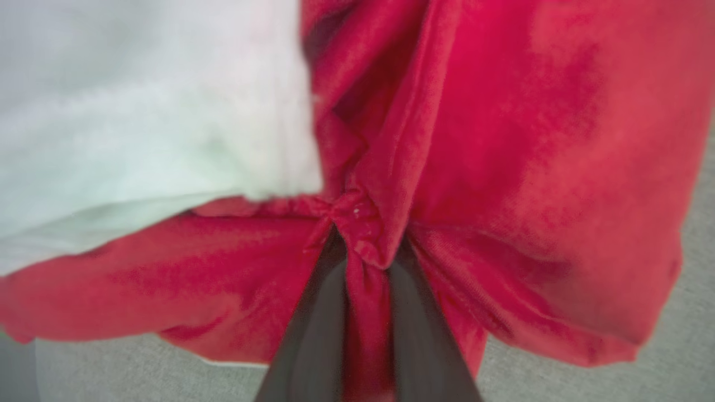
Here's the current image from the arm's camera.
What's the length of the vector from the surface at (165,378) to the surface at (490,386) in mm? A rough figure will do. Return JSON. -> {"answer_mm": 136}
Say how far the surface at (649,354) is from the surface at (527,369). (Unit: mm) A rough figure will do. Return JSON. -> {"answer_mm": 49}
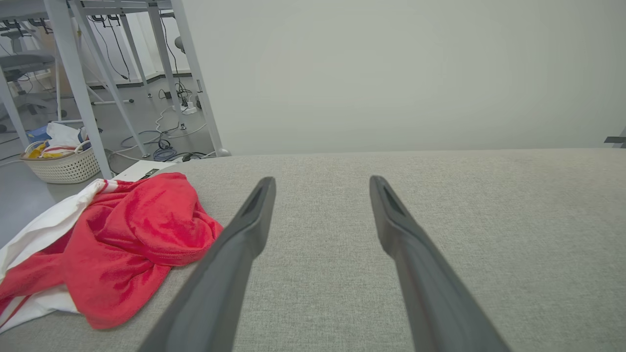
What's the length of the vector from the basket at pixel (61,166) to the surface at (139,99) in mm? A rough figure will do. Return JSON. -> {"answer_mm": 1471}
Say how far the surface at (412,64) is from the surface at (296,33). (Unit: mm) A rough figure will do. Return JSON. -> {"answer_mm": 284}
